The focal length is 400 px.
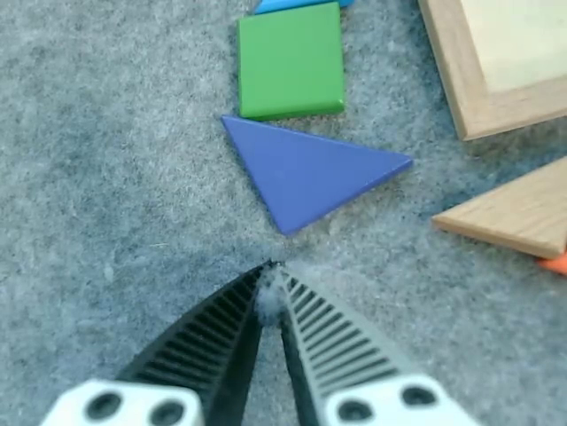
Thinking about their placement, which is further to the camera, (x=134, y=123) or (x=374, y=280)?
(x=134, y=123)

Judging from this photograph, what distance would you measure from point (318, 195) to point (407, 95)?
0.146 feet

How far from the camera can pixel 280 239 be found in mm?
135

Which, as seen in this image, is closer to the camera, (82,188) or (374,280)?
(374,280)

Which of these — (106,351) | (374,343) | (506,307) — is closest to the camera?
(374,343)

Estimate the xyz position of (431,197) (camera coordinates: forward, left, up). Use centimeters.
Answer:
(12.7, -4.7, 0.5)

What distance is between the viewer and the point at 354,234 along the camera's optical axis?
13.0 centimetres

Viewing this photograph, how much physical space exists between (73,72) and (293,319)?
13.0cm

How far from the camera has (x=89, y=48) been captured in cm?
15.6

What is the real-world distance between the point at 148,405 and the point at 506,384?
0.337 feet

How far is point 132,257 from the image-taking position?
0.145m

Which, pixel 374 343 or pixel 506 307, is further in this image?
pixel 506 307

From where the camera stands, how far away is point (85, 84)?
155 mm

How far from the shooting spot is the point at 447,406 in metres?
0.071

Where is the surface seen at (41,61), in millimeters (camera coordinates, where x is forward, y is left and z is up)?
(160, 97, 60)

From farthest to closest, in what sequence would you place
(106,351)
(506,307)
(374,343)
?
(106,351) > (506,307) > (374,343)

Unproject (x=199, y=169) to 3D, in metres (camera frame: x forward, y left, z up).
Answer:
(0.143, 0.030, 0.015)

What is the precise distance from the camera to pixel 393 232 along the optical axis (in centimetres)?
12.8

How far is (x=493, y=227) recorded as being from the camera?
112mm

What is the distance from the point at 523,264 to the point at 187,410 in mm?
103

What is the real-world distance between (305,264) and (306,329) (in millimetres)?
39

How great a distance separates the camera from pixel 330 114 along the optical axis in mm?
135

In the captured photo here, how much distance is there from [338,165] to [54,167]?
0.109m
